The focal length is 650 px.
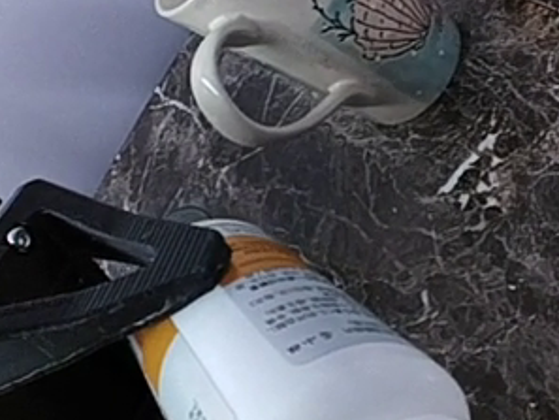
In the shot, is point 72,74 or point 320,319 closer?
point 320,319

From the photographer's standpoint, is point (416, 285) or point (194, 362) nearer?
point (194, 362)

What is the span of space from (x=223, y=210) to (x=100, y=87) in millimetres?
305

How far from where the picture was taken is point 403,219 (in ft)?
1.034

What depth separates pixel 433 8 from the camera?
31.1cm

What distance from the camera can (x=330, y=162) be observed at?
378mm

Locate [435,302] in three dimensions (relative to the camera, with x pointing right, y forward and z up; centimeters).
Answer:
(6.9, 28.0, -4.1)

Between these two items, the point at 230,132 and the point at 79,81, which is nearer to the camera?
the point at 230,132

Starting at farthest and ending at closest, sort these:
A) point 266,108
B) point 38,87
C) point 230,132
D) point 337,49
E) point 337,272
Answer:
point 38,87 → point 266,108 → point 337,272 → point 337,49 → point 230,132

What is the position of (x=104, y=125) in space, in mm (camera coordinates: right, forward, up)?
(-197, 705, 94)

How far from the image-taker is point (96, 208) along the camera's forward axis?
168 mm

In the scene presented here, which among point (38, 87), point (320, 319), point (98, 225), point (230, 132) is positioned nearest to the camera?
point (320, 319)

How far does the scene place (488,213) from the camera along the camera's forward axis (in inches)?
10.81

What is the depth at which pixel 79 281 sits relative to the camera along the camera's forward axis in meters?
0.177

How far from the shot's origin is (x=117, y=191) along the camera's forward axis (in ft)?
2.101

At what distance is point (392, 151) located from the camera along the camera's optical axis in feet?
1.114

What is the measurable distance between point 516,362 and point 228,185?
27.4cm

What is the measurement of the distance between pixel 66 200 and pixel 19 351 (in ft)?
0.162

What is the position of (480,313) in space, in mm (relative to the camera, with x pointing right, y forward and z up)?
(84, 259, -44)

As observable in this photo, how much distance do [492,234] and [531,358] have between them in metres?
0.060

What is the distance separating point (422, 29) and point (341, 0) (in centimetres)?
5.2

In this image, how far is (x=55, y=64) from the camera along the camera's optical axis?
0.654 metres

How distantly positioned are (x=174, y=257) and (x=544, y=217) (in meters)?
0.173
